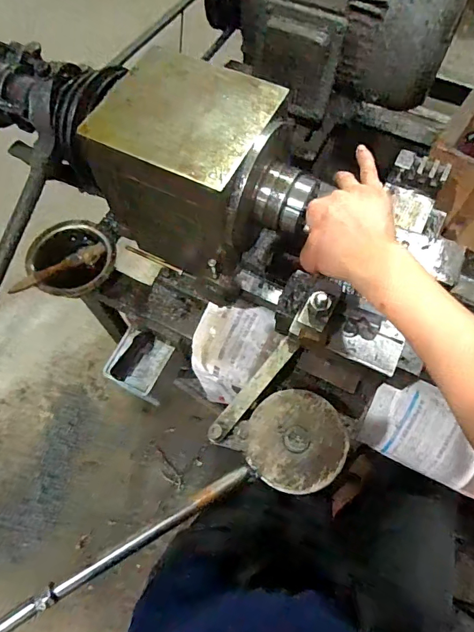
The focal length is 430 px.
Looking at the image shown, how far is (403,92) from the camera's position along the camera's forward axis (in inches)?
23.96

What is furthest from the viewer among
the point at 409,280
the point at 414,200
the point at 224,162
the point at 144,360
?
the point at 144,360

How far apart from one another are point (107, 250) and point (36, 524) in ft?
3.264

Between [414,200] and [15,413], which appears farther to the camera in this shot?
[15,413]

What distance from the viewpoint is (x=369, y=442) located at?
59.2cm

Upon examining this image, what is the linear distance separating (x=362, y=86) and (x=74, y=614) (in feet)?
4.511

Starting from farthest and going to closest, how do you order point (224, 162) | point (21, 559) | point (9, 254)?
point (21, 559)
point (9, 254)
point (224, 162)

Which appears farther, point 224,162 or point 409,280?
point 224,162

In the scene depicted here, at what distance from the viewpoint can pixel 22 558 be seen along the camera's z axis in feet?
4.011

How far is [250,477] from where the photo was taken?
427 millimetres

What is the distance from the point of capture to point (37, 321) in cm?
158.7

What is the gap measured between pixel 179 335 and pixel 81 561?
35.10 inches

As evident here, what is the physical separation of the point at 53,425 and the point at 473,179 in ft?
4.219

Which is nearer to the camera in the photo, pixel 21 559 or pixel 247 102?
pixel 247 102

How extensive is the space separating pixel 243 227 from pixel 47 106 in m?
0.276

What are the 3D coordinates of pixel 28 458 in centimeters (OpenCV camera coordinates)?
(-63.2, 43.4, 130.8)

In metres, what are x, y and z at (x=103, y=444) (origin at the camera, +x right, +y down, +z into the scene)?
(-0.409, 0.396, 1.322)

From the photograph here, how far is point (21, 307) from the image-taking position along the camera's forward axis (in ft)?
5.031

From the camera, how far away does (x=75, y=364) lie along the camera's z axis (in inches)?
55.29

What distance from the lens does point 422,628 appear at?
1.695 feet

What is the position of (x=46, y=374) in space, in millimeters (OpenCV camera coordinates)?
(-613, 187, 1382)

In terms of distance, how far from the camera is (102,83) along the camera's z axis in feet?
1.548

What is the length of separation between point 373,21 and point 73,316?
141.4 cm
